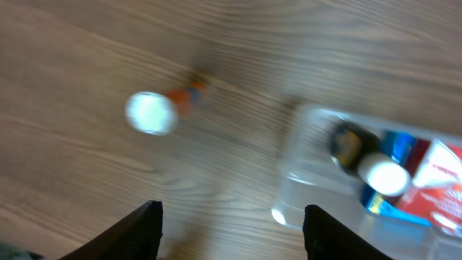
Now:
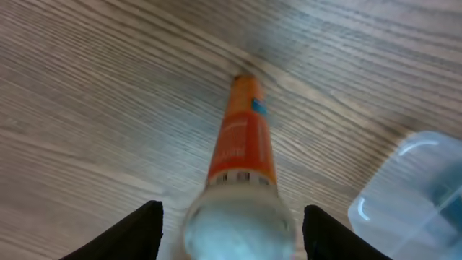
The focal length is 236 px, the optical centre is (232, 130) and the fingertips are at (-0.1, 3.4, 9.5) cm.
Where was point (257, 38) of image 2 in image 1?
[195, 59]
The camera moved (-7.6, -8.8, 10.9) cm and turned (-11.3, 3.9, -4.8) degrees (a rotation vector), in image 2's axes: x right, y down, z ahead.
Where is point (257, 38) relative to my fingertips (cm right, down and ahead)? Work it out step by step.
In image 1: (195, 59)
Lens distortion: small
Corrected for the turn = (195, 59) rotated by (11.3, -3.9, 4.8) degrees = (183, -1)
Parallax in x = 183 − 257 = -74 px
Pixels from centre = 183 − 232 = -49 px
Depth = (focal length × move right − pixels from centre × move ahead) / parallax = (236 × (-7.6) − (-49) × 10.9) / (-74) = (-1793.6 − (-534.1)) / (-74) = -1259.5 / (-74) = 17.0 cm
Right of the camera = (x − centre x) × depth / focal length = (257 − 232) × 17.0 / 236 = 1.8 cm
Down from the camera = (y − centre y) × depth / focal length = (38 − 130) × 17.0 / 236 = -6.6 cm
Offset = (right, down, depth) − fingertips = (1.8, -6.6, 17.0) − (-0.1, 3.4, 9.5) = (1.9, -10.0, 7.5) cm
Between the fingers? no
